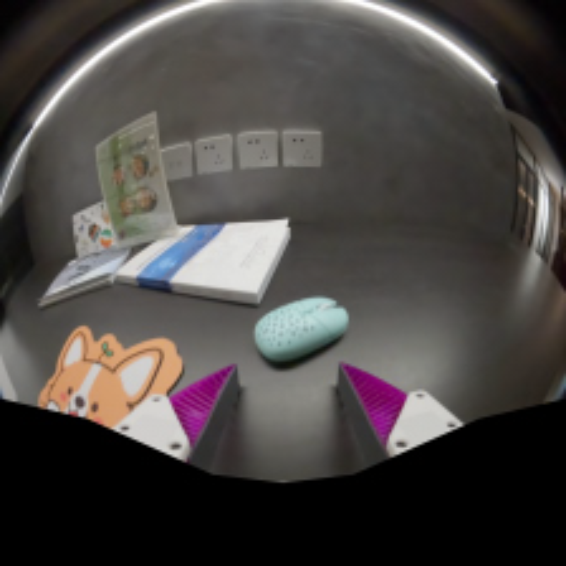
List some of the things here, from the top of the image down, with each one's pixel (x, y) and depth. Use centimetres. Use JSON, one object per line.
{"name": "white wall power socket", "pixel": [299, 147], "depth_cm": 44.0}
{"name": "white wall power socket", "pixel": [256, 150], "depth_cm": 44.1}
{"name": "white wall power socket", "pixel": [213, 155], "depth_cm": 44.0}
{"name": "white wall power socket", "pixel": [178, 160], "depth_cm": 43.6}
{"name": "small booklet", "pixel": [135, 190], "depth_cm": 40.1}
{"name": "white book", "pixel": [238, 261], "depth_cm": 34.5}
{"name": "light blue computer mouse", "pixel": [296, 329], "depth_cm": 21.2}

